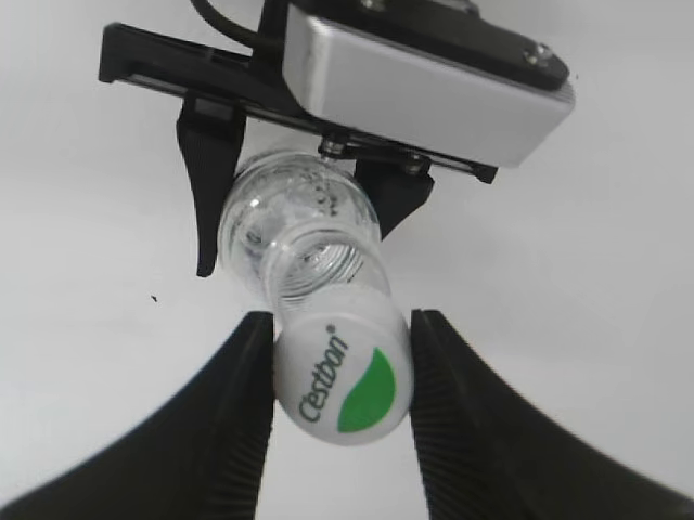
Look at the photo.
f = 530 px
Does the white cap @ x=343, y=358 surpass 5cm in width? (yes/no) No.
